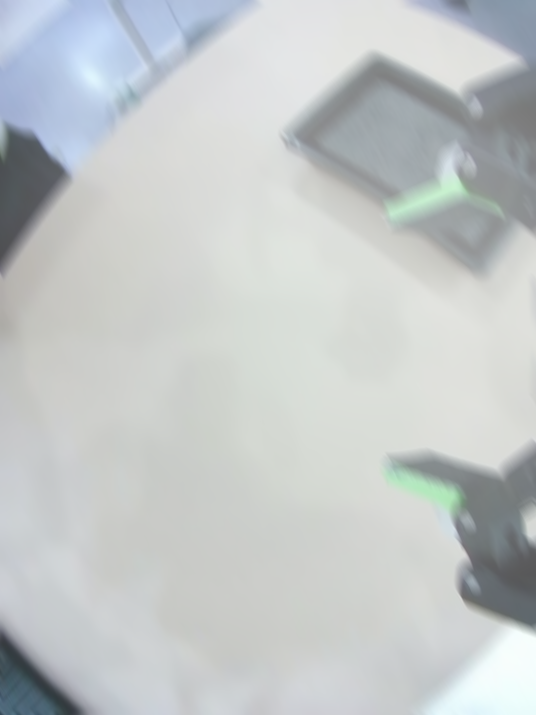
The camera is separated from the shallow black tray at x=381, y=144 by 29.1 cm.
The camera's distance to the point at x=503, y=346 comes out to 26.7 cm.
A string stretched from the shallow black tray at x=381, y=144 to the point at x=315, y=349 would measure 17.8 cm.
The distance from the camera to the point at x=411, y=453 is 26.9 cm.
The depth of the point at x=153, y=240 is 32.2 cm.
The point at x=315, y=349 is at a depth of 28.9 cm.
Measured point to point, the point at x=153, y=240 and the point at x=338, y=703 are 42.8 cm apart.
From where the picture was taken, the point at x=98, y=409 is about 30.9 cm away.
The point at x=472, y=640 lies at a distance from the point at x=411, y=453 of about 17.4 cm.
